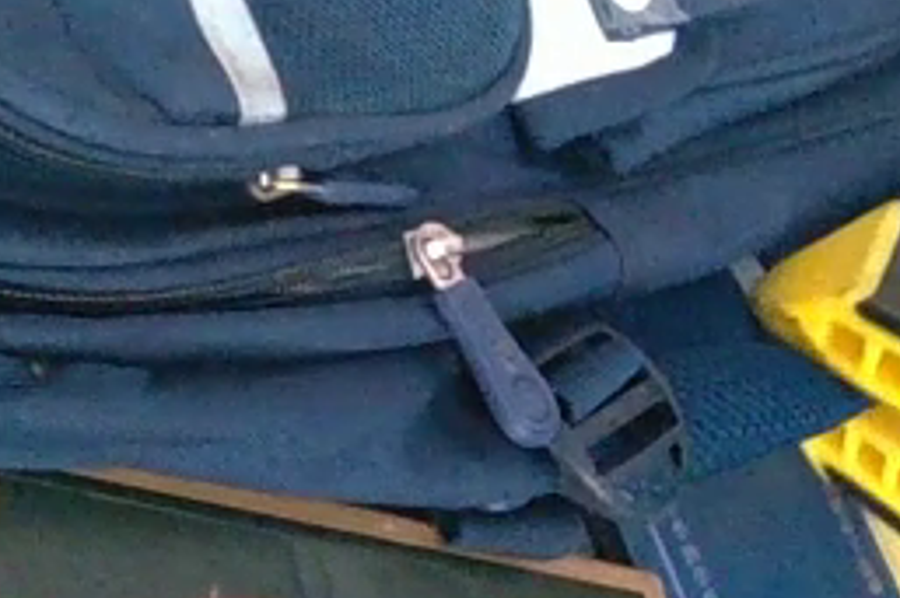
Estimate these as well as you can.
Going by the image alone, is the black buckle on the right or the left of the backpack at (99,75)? Right
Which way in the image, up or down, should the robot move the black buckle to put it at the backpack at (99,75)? Up
